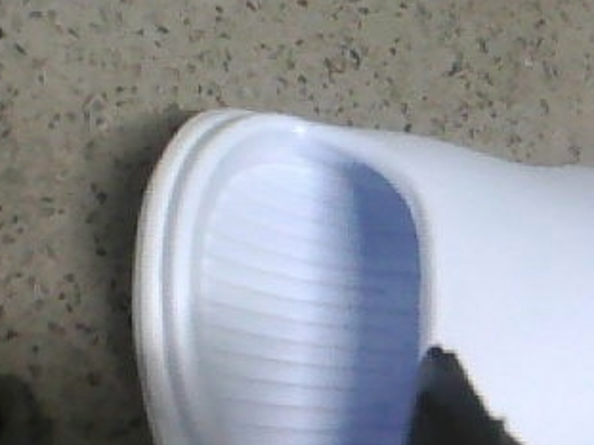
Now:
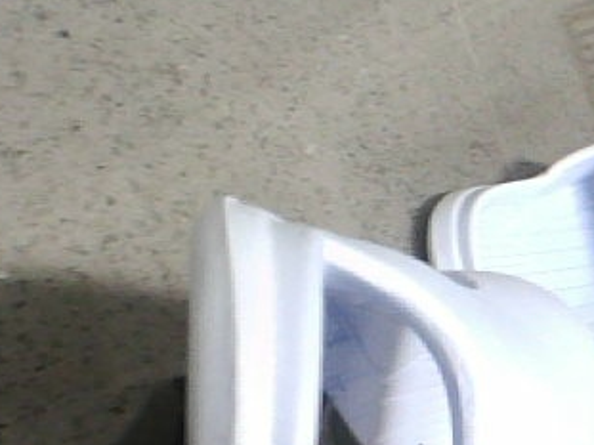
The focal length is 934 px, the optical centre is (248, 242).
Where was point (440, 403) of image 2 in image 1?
out of view
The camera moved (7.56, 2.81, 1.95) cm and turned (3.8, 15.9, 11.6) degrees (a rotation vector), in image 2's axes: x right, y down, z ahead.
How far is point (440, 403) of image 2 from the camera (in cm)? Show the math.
Same point in image 1: out of view, so can't triangulate
Depth by eye ~ 17.2 cm
